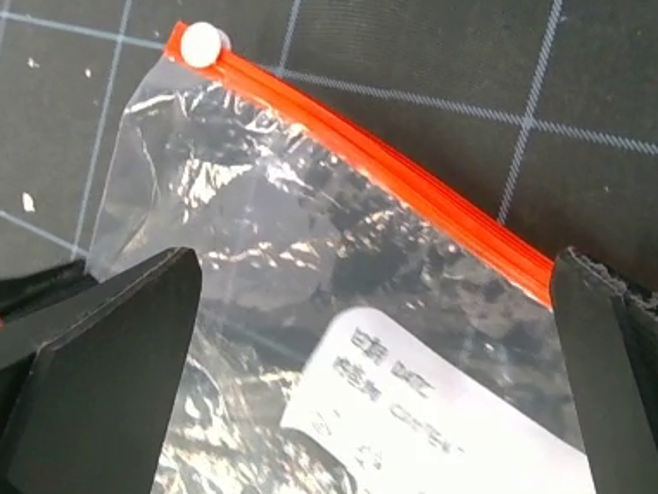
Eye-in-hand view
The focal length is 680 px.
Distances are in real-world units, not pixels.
**how far is it pixel (645, 249) to pixel (527, 218)
Reply in plain English.**
The 3D distance between pixel (645, 249) and pixel (527, 218) comes to 0.038 metres.

**Say the depth of pixel (655, 280). Reply in plain English.**
The depth of pixel (655, 280) is 0.198 metres.

**please estimate depth for pixel (527, 218)
Reply in plain English.**
Measured from the camera, pixel (527, 218) is 0.220 metres away.

**Taking 0.1 metres as the threshold, is pixel (593, 166) beyond it from the camera? Return a boolean.**
true

